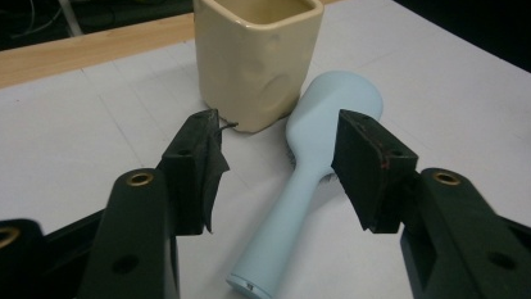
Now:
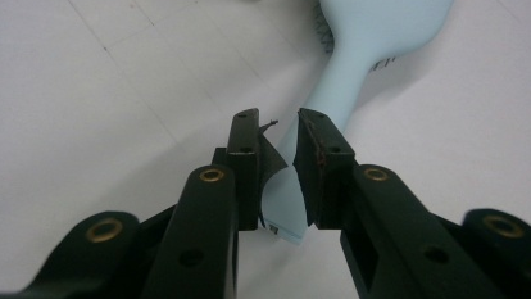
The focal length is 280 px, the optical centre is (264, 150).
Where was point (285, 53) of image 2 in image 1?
[265, 170]
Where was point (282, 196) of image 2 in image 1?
[257, 264]
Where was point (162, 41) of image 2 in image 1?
hidden
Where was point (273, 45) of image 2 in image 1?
[257, 165]
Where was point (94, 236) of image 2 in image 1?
on the gripper
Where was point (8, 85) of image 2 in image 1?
[75, 188]
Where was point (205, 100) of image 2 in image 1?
hidden
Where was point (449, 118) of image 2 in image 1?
hidden
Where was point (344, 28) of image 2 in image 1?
[301, 154]
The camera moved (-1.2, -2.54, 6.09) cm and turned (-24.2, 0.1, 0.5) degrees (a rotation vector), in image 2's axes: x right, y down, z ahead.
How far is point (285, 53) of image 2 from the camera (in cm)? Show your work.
Same point in image 1: (265, 170)
Lens distortion: small
Without the rotation = (265, 170) rotated by (24.2, -0.1, -0.5) degrees = (264, 47)
Parallax in x = 264 − 285 = -21 px
Pixels from centre = 264 − 264 = 0 px
Depth = (focal length × move right − pixels from centre × move ahead) ÷ parallax = (280 × (-1.2) − 0 × 6.09) ÷ (-21) = (-336 − 0) ÷ (-21) = -336 ÷ (-21) = 16.0 cm
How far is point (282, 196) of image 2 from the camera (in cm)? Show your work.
Same point in image 1: (257, 264)
Lens distortion: small
Without the rotation = (257, 264) rotated by (24.2, -0.1, -0.5) degrees = (257, 140)
Parallax in y = 140 − 196 = -56 px
Pixels from centre = 140 − 150 = -10 px
Depth = (focal length × move down − pixels from centre × move ahead) ÷ parallax = (280 × (-2.54) − (-10) × 6.09) ÷ (-56) = (-711.2 − (-60.9)) ÷ (-56) = -650.3 ÷ (-56) = 11.6 cm
